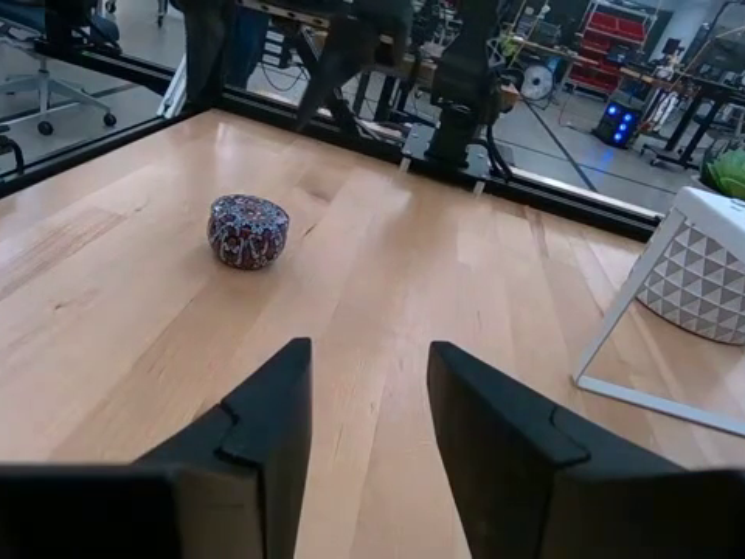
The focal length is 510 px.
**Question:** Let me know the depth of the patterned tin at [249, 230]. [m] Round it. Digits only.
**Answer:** 0.37

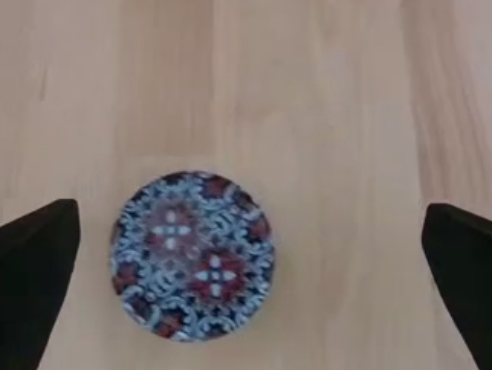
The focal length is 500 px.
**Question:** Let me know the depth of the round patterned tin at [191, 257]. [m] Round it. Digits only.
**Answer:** 0.18

